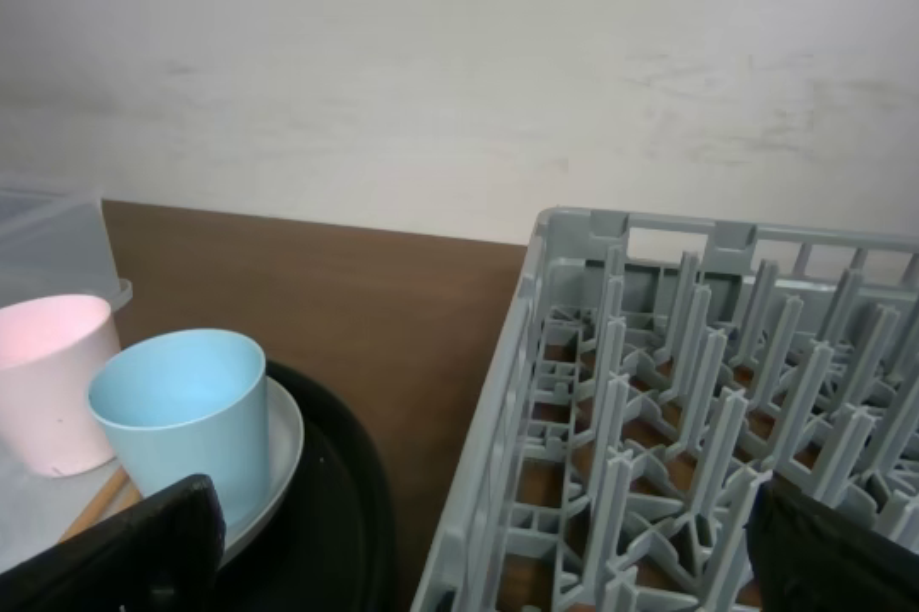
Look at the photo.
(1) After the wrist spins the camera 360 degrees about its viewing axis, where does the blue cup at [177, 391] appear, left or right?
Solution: left
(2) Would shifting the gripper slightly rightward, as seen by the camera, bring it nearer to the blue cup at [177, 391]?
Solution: no
